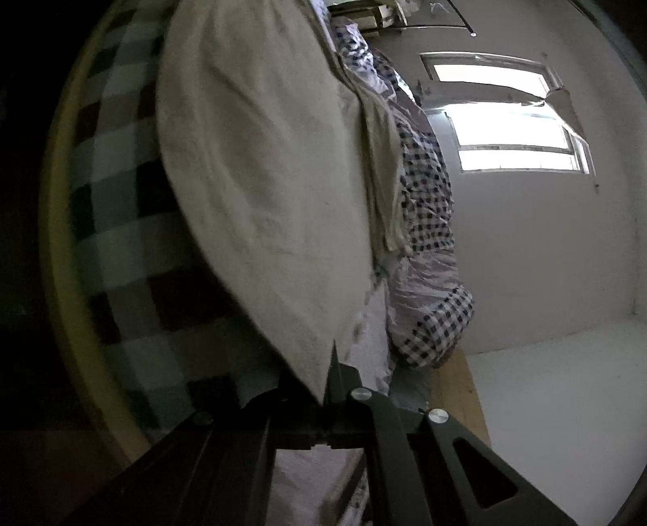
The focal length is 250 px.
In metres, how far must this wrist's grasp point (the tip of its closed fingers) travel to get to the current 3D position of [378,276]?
0.456

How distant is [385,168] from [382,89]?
2.023 ft

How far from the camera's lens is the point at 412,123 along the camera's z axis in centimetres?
85.5

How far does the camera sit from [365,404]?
7.1 cm

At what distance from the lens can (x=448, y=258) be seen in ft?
3.353

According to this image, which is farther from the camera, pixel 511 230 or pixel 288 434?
pixel 511 230

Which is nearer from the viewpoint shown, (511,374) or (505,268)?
(511,374)

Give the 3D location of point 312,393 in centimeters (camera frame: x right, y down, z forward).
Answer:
(-0.2, 3.8, 8.0)

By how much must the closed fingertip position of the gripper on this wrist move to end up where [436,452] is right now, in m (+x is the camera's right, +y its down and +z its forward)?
(0.030, 0.009, -0.079)

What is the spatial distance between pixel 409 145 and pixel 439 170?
7.78 inches

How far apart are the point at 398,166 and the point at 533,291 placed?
1419mm

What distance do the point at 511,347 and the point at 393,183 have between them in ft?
5.012

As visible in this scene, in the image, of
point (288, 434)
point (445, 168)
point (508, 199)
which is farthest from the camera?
point (508, 199)

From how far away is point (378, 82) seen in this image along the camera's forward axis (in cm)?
71.6

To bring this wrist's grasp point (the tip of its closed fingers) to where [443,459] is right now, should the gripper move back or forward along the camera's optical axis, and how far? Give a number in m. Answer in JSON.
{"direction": "back", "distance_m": 0.084}

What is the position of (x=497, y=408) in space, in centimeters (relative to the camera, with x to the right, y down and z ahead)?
(86.0, 61.1, 85.3)

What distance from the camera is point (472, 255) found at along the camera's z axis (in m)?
1.282

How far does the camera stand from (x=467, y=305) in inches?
33.21

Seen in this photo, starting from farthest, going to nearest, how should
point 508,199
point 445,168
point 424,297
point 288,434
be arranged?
point 508,199 → point 445,168 → point 424,297 → point 288,434

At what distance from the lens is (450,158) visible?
1.209 m

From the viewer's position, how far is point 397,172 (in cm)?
49.4

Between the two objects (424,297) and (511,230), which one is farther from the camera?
(511,230)

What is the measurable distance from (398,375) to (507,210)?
3.937ft

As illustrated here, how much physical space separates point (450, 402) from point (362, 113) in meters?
1.150

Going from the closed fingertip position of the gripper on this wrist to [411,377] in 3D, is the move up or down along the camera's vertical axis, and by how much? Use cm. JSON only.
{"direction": "down", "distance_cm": 30.2}

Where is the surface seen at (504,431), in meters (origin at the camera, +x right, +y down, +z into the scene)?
(0.805, 0.649, 0.705)

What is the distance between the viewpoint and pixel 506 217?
3.798 ft
